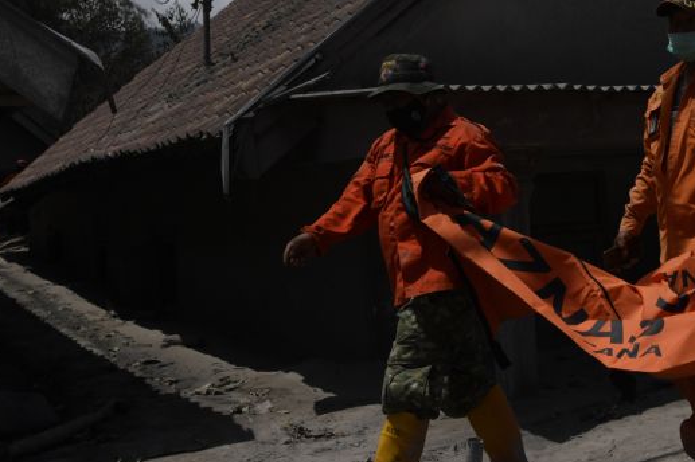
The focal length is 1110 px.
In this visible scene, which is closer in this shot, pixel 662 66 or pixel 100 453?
pixel 100 453

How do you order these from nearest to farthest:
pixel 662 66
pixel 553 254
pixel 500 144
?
pixel 553 254
pixel 500 144
pixel 662 66

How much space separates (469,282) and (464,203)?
0.36 metres

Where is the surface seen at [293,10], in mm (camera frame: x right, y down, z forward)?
(-574, -2380, 11885)

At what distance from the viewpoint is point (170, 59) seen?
61.1ft

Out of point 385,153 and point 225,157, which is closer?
point 385,153

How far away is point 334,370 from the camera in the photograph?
9.44 m

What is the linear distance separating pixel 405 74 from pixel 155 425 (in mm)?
4276

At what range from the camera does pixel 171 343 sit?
12359mm

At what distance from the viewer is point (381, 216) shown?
5218 millimetres

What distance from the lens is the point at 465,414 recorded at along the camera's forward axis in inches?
201

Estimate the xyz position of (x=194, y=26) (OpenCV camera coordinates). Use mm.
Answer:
(-3836, -5170, 28012)

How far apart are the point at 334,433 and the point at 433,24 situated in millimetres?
3346

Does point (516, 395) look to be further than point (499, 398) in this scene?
Yes

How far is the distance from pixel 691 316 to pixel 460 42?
5.05 m

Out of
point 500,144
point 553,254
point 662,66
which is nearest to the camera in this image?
point 553,254

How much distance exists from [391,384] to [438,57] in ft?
14.8

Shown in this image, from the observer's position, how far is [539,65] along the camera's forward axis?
943cm

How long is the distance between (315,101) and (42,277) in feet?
49.3

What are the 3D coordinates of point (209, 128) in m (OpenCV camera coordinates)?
(-0.99, -0.75, 8.11)

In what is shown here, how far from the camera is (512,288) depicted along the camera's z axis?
469 centimetres

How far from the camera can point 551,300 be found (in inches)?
187

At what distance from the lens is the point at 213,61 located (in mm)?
12933
